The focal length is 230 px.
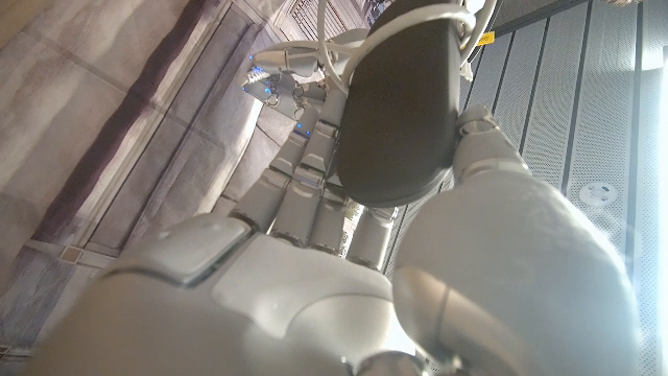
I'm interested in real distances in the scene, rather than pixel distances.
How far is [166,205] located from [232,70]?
1.069ft

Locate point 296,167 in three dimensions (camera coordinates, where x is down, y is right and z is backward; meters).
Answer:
(-0.013, -0.021, -0.119)

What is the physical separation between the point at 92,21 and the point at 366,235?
652mm

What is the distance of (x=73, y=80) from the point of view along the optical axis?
423 millimetres

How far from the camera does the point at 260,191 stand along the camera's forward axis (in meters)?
0.104

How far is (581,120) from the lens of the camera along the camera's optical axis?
117.2cm

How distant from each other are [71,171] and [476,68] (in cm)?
235.4

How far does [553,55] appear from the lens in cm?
144.9

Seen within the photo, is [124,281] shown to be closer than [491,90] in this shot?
Yes

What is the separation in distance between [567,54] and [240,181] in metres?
1.958

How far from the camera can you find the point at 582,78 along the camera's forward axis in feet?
4.145

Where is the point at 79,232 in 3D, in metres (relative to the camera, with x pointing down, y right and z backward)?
(0.063, -0.488, -0.438)

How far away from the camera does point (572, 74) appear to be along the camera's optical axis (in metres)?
1.314

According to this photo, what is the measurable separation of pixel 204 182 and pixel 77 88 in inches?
9.99

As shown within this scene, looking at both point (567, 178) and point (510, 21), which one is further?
point (510, 21)

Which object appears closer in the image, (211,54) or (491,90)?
(211,54)

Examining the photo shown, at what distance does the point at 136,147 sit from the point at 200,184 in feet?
0.438

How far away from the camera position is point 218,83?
543 mm

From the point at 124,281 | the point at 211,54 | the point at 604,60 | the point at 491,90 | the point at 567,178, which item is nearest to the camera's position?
the point at 124,281

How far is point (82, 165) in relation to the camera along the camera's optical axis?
433 mm

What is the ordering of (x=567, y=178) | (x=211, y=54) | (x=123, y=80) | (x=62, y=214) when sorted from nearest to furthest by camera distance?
(x=62, y=214), (x=123, y=80), (x=211, y=54), (x=567, y=178)

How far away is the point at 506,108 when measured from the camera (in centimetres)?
151.3

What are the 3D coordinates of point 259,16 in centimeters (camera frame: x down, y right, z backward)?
(-42.1, -19.9, -58.7)
